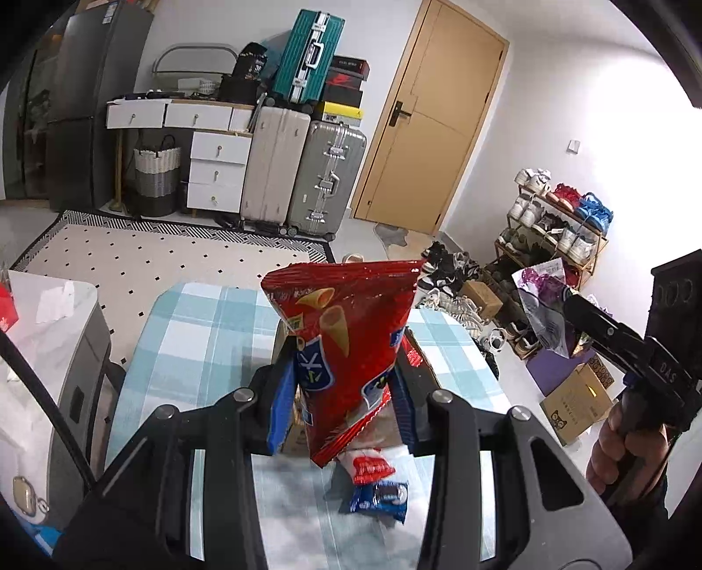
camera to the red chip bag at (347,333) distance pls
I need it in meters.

0.099 meters

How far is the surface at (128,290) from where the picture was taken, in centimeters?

112.5 centimeters

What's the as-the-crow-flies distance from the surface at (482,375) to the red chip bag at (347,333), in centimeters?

70.1 centimeters

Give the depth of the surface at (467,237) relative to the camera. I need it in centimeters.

255.8 centimeters

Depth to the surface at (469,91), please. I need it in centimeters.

196.6 centimeters

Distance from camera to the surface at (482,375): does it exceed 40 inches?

nope

